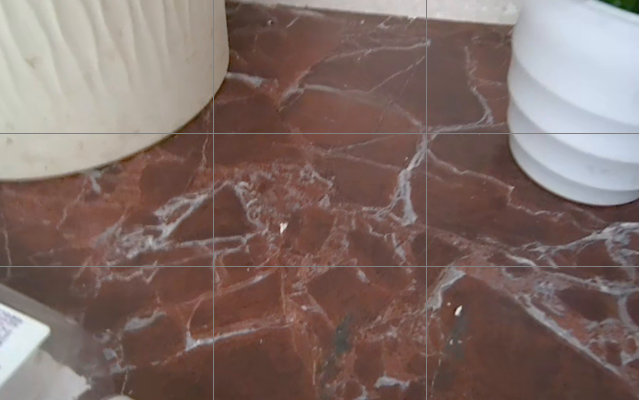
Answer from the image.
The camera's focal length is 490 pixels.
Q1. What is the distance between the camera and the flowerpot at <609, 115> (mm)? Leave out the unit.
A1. 225

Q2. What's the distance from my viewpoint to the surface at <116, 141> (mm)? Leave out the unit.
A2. 303

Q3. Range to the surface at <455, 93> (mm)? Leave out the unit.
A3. 354

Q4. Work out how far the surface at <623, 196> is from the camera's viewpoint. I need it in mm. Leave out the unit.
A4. 270

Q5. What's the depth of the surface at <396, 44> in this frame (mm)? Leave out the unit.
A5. 399

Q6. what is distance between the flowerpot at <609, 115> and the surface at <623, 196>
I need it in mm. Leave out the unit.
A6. 67

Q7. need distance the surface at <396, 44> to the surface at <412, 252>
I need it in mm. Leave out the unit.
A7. 201

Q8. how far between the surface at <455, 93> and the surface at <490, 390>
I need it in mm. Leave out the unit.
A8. 208

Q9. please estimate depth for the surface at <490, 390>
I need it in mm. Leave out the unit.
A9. 214

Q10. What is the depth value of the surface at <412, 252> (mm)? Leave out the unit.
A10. 262

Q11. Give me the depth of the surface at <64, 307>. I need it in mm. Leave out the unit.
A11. 247

